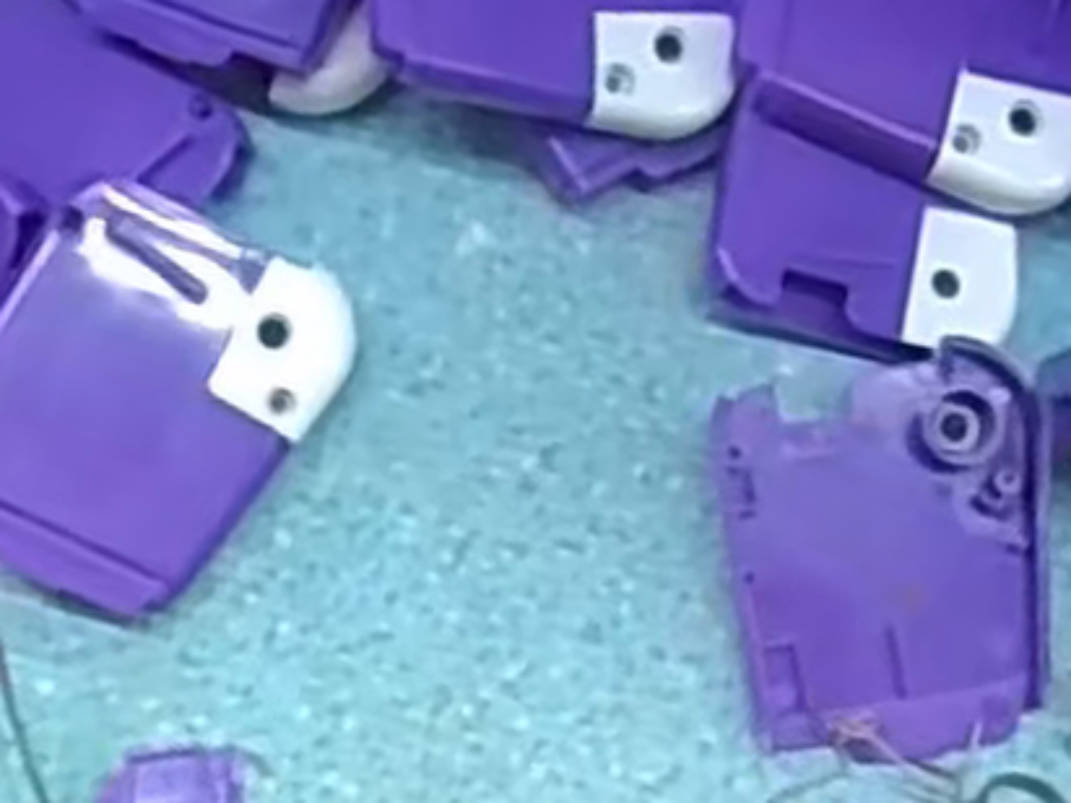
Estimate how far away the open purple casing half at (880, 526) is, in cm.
30.7
